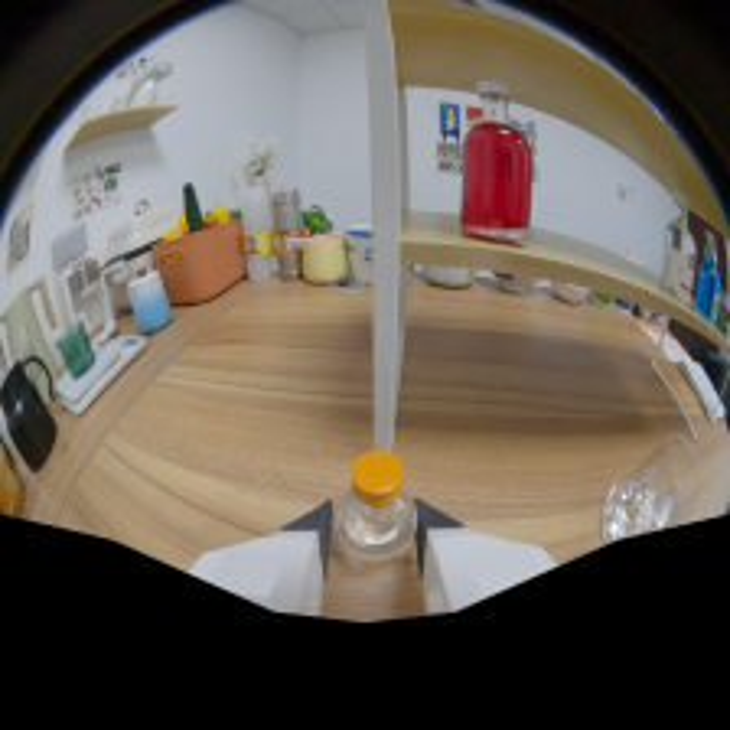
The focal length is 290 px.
From the viewpoint of this photo, the red jar @ (496, 177) is 10.1 cm away.
From the lens, the small bottle @ (376, 519) is about 10.0 cm away.
Straight-line distance, the small bottle @ (376, 519) to the red jar @ (496, 177): 16.0 cm.
Measured point to point, the spot at pixel (242, 203) and the spot at pixel (223, 203) are 67.5 cm apart.
Taking depth into account, the spot at pixel (382, 242) and the spot at pixel (493, 288) are 49.5 cm apart.
The camera sees the spot at pixel (493, 288) at a depth of 52.5 cm.
